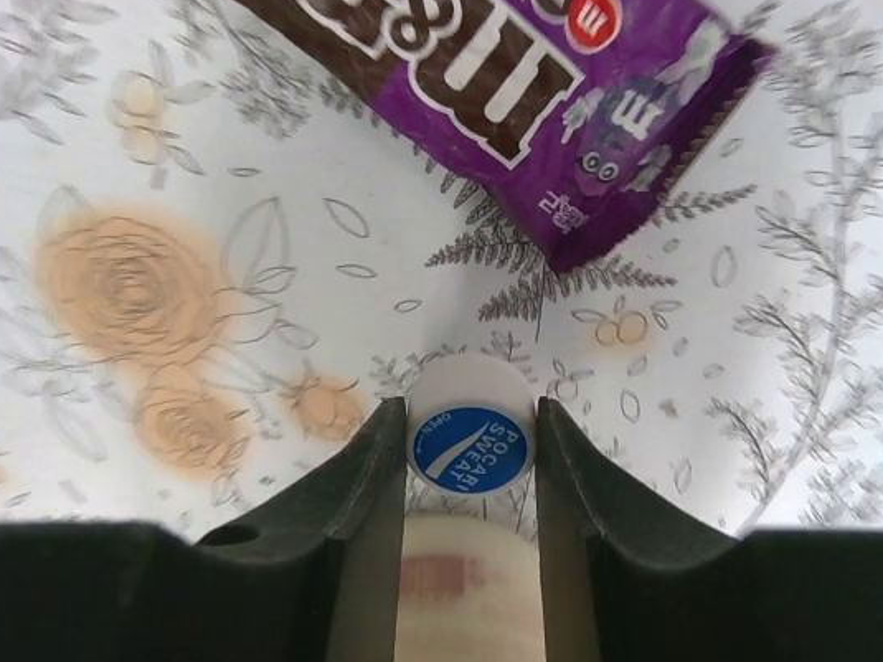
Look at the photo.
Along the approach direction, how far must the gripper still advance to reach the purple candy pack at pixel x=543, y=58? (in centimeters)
3.6 centimetres

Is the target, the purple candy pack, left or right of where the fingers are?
right

